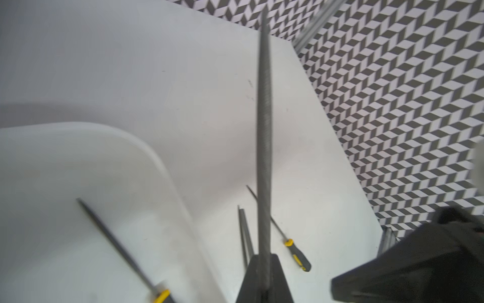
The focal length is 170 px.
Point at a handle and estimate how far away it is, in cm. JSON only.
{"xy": [298, 256], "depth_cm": 31.0}
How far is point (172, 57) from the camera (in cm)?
30.3
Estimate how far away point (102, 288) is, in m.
0.158
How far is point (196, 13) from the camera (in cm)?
38.5
